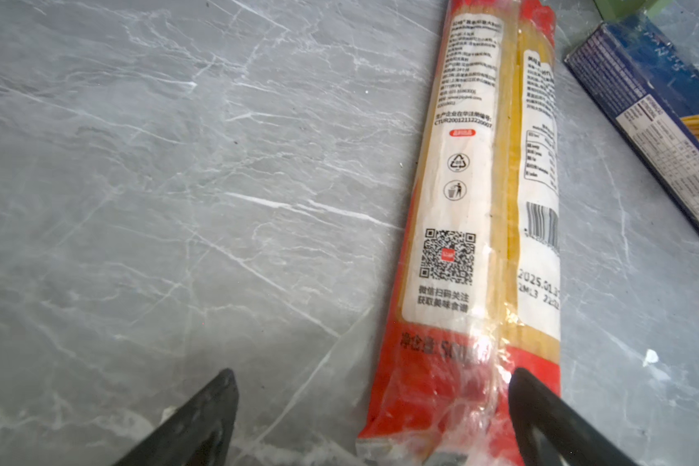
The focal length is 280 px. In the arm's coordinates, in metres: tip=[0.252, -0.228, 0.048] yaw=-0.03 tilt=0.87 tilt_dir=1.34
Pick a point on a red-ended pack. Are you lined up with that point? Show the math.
Red-ended pack: pixel (474, 302)
Going straight down, the gripper lands at: (353, 376)
Gap right in the picture ≈ 0.046 m
Gap up in the picture ≈ 0.028 m
Picture right, in the arm's axes = (cos(yaw), sin(yaw)) = (cos(-0.03), sin(-0.03)) = (1.000, -0.030)
Picture up, in the arm's axes = (-sin(yaw), cos(yaw)) = (0.030, 1.000)
Move = gap right × picture right + gap up × picture up = 0.046 × (1.000, -0.030) + 0.028 × (0.030, 1.000) = (0.047, 0.027) m
New position = tip + move = (0.252, -0.228) + (0.047, 0.027) = (0.299, -0.201) m
Length of the move = √(0.047² + 0.027²) = 0.054 m
Lined up (within 0.02 m)? 0.054 ≥ 0.02, so no
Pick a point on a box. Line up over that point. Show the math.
Box: pixel (690, 136)
Going straight down, the gripper lands at: (353, 376)
Gap right in the picture ≈ 0.220 m
Gap up in the picture ≈ 0.133 m
Picture right, in the arm's axes = (cos(yaw), sin(yaw)) = (cos(-0.03), sin(-0.03)) = (1.000, -0.030)
Picture up, in the arm's axes = (-sin(yaw), cos(yaw)) = (0.030, 1.000)
Move = gap right × picture right + gap up × picture up = 0.220 × (1.000, -0.030) + 0.133 × (0.030, 1.000) = (0.224, 0.126) m
New position = tip + move = (0.252, -0.228) + (0.224, 0.126) = (0.476, -0.102) m
Length of the move = √(0.224² + 0.126²) = 0.257 m
Already lined up (within 0.02 m)? 0.257 ≥ 0.02, so no
